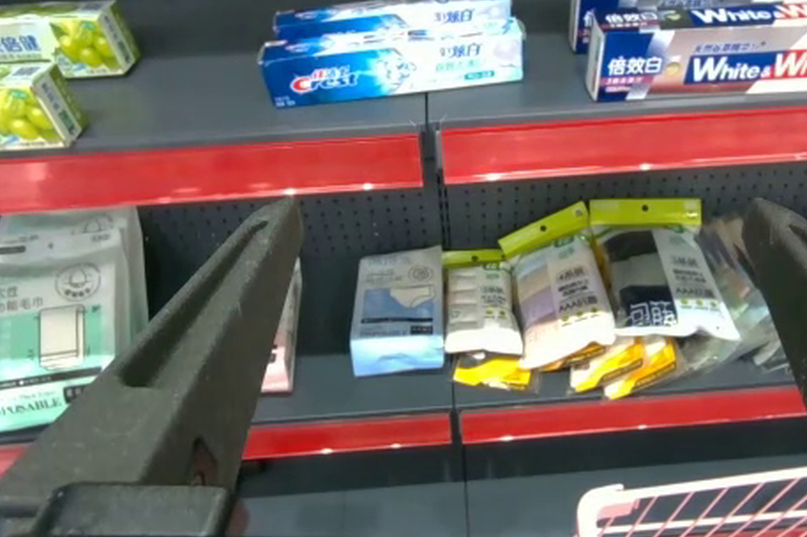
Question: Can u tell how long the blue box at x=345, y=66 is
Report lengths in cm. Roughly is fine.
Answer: 19

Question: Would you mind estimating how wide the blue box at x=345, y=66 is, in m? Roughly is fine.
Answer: 0.05

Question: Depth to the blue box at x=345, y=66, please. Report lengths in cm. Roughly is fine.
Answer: 44

